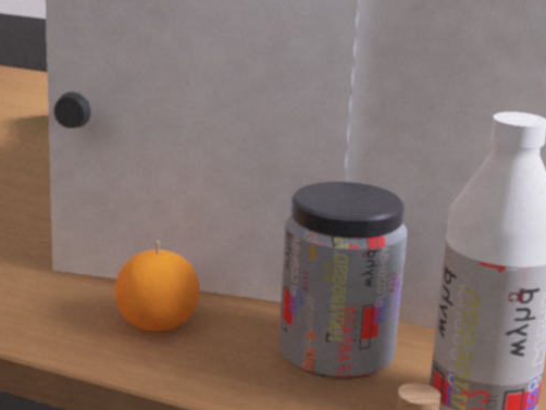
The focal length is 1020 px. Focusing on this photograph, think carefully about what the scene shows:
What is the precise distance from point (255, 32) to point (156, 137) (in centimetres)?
11.3

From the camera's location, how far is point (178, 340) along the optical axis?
0.73m

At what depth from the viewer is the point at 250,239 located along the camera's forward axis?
782 mm

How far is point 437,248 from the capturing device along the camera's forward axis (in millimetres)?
750

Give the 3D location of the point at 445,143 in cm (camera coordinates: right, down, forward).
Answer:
(12.2, -4.4, 72.4)

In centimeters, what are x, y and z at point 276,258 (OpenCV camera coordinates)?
(0.3, 4.1, 78.3)

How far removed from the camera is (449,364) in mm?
625

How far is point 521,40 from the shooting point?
687 millimetres

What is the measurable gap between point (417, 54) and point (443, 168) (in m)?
0.08

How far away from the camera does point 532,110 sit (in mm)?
699

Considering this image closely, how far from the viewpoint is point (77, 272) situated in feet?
2.71

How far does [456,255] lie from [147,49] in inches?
11.30

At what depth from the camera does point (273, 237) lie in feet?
2.55
